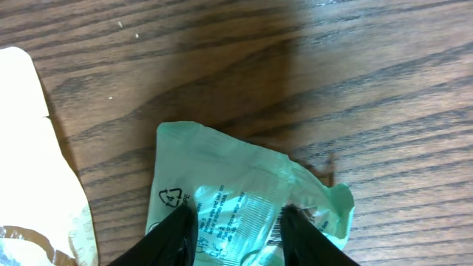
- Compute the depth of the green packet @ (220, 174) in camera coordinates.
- 0.084 m
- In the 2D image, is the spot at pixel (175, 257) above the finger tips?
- no
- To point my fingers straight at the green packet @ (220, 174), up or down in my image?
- up
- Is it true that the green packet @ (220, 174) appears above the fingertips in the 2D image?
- yes
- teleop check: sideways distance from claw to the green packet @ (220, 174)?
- left by 0.005 m
